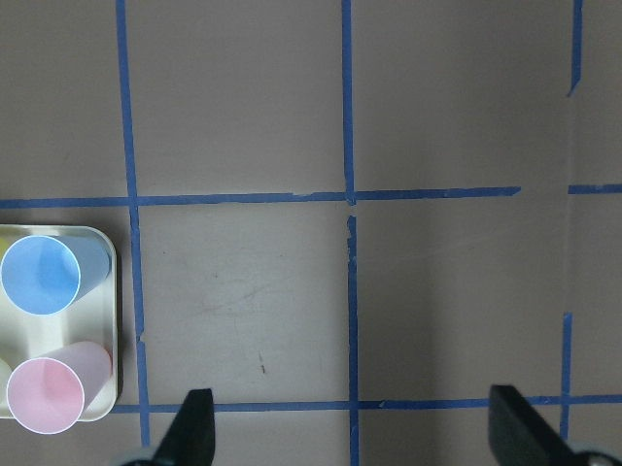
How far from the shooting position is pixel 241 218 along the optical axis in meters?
0.50

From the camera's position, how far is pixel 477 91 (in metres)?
0.48

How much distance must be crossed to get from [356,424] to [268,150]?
1.074ft

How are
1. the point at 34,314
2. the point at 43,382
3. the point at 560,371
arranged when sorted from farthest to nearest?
the point at 560,371, the point at 43,382, the point at 34,314

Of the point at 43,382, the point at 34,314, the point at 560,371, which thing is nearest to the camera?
the point at 34,314

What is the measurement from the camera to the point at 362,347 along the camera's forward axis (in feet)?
1.68

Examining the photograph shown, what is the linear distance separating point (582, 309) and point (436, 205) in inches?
7.99

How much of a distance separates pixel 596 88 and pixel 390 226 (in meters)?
0.27

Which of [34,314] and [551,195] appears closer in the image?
[34,314]

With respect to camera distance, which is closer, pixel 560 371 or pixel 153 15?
pixel 153 15

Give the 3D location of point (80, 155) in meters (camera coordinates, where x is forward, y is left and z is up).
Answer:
(0.495, 0.257, 0.087)

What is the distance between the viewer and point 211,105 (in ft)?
1.60

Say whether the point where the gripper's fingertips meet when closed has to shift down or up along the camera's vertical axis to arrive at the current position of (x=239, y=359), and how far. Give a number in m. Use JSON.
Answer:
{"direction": "down", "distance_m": 0.085}

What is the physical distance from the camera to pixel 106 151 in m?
0.49

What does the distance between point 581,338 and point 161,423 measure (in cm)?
49.0

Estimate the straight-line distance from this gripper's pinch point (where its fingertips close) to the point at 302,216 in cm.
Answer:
34.8

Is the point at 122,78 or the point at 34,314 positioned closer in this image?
the point at 34,314

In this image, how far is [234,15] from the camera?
479 millimetres

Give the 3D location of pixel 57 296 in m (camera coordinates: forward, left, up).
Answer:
(0.464, 0.264, -0.064)

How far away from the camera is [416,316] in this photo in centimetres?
50.7

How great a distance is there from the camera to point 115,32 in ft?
1.58

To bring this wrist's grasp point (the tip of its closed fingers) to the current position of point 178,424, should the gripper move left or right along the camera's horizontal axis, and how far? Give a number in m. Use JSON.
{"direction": "left", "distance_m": 0.049}

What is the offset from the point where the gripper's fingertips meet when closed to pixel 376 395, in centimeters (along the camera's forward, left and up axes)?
(35.6, -5.9, -12.7)

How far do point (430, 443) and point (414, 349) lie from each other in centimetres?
11.4

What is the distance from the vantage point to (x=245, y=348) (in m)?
0.51

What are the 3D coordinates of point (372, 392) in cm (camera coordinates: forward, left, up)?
(51.6, -6.7, -18.1)

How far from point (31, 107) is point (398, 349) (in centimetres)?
48.7
